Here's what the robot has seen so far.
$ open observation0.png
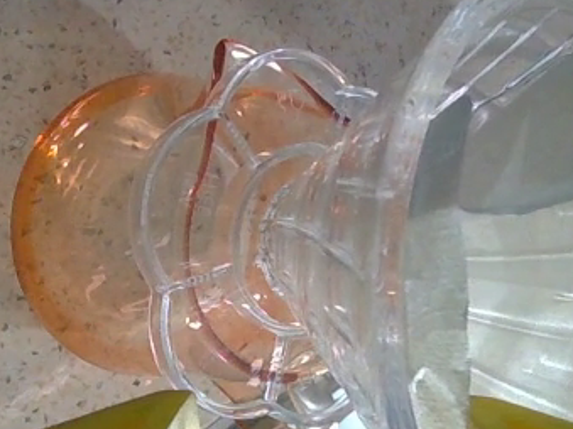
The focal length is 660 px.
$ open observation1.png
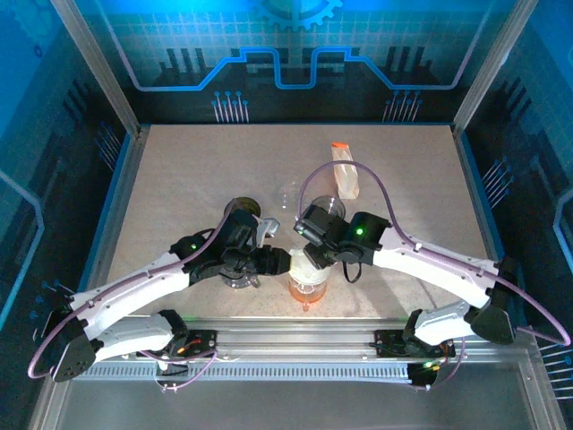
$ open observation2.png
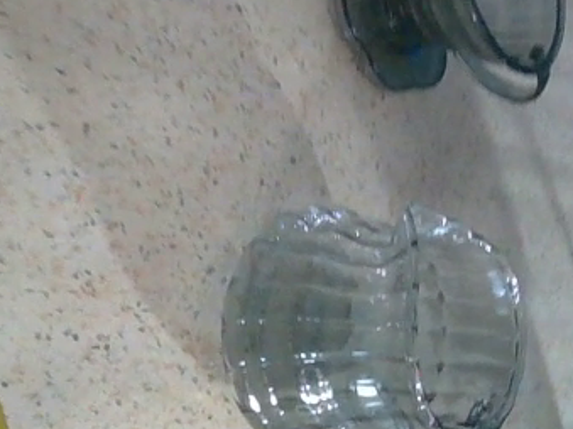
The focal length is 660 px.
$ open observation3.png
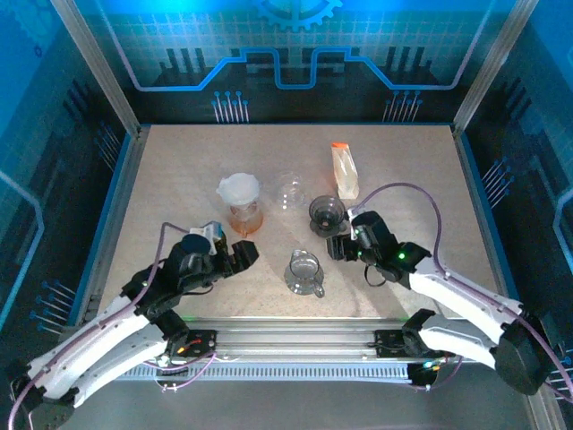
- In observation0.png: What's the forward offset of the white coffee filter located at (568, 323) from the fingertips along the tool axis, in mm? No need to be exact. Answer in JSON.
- {"value_mm": 46}
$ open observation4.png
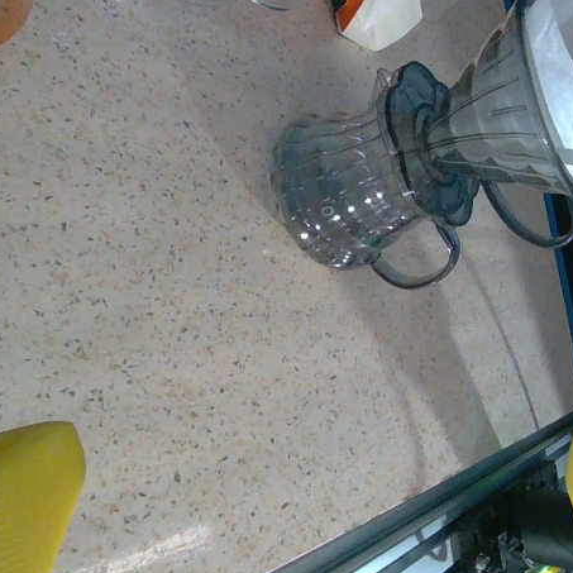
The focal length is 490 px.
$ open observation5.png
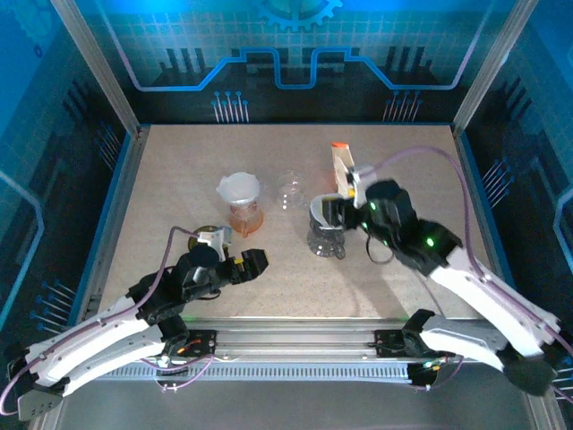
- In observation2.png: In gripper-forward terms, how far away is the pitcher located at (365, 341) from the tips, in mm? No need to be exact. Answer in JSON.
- {"value_mm": 111}
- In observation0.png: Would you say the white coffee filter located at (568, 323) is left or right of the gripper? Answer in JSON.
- {"value": "right"}
